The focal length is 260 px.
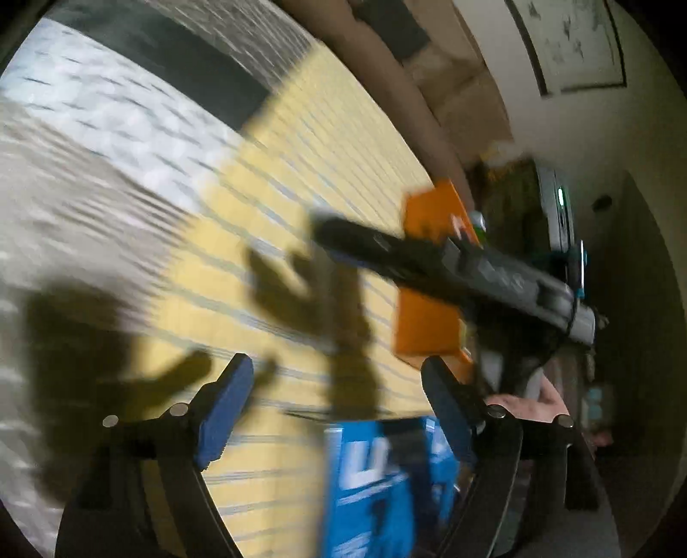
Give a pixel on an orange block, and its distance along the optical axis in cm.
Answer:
(430,318), 31.2 cm

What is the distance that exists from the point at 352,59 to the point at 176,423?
1.04 m

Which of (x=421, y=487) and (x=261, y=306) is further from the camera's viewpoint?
(x=421, y=487)

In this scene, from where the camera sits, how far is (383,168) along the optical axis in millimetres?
399

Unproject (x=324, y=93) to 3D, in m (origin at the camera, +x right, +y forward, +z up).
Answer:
(-0.019, 0.305, 0.273)

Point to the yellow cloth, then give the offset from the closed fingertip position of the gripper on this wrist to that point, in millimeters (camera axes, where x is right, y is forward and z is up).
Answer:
(275, 206), offset (-50, 74, 99)

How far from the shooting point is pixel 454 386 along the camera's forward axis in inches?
3.33

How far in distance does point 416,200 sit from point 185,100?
385 millimetres

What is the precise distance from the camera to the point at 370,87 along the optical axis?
77.0 centimetres

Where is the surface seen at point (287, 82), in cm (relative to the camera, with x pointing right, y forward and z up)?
(-6.1, 24.6, 24.5)

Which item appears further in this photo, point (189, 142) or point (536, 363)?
point (189, 142)

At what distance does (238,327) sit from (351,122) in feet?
1.13

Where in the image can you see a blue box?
(374,485)

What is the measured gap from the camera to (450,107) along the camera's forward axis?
118.1 cm

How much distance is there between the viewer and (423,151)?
1026 millimetres

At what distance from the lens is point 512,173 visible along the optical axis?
0.15m

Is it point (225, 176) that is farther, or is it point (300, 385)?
point (300, 385)

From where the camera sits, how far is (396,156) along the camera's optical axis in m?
0.47

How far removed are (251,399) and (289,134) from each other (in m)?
0.24

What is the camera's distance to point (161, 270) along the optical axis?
128mm
